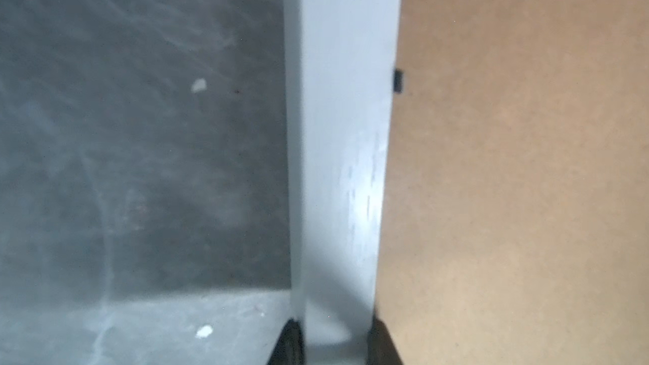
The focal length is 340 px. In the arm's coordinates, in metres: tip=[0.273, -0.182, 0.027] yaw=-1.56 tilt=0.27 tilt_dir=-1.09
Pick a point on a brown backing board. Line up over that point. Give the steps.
Brown backing board: at (608, 265)
Where the gripper would land: (335, 342)
Gap right in the picture ≈ 0.096 m
Gap up in the picture ≈ 0.006 m
Picture right, in the arm's axes = (cos(yaw), sin(yaw)) = (cos(-1.56), sin(-1.56)) = (0.011, -1.000)
Picture up, in the arm's axes = (-sin(yaw), cos(yaw)) = (1.000, 0.011)
Move = gap right × picture right + gap up × picture up = 0.096 × (0.011, -1.000) + 0.006 × (1.000, 0.011) = (0.007, -0.096) m
Goal = tip + move = (0.273, -0.182) + (0.007, -0.096) = (0.280, -0.278) m
Distance to move = √(0.007² + (-0.096)²) = 0.096 m
Already lined up (within 0.02 m)? 0.096 ≥ 0.02, so no
